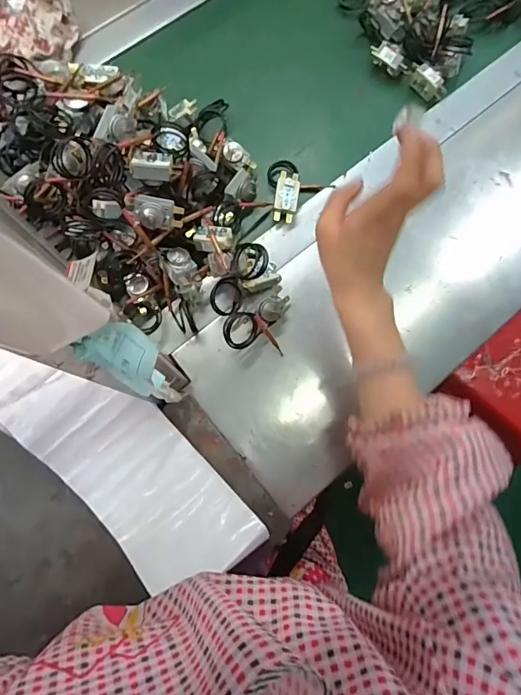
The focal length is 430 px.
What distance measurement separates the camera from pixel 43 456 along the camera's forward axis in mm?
420

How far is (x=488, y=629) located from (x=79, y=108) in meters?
0.537

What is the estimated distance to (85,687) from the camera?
0.819 ft

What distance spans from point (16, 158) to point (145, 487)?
408mm

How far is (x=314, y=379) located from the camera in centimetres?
49.3

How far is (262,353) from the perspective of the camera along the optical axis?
494 mm

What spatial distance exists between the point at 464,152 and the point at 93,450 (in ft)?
1.834

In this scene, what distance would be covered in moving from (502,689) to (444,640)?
0.122 feet

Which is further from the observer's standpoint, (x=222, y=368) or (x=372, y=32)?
(x=372, y=32)

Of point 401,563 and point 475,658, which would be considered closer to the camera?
point 475,658

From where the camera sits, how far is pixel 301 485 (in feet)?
1.556

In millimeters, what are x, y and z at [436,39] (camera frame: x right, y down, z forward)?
(231, -405, 540)

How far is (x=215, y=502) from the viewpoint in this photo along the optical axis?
428 mm

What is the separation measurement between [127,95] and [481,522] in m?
0.522

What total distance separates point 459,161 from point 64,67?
1.608 feet

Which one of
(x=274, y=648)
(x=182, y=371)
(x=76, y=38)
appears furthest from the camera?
(x=76, y=38)

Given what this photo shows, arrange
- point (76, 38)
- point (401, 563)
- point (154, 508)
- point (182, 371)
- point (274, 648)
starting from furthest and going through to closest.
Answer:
point (76, 38) > point (182, 371) > point (154, 508) > point (401, 563) > point (274, 648)

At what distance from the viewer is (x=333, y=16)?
59.8cm

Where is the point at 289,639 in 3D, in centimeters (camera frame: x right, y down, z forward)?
(1.8, 18.3, 28.4)

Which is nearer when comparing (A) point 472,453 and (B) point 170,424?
(A) point 472,453

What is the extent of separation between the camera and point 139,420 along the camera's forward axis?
1.442ft

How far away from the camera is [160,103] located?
0.488 metres

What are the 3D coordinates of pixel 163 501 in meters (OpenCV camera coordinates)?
(-0.095, 0.149, 0.433)
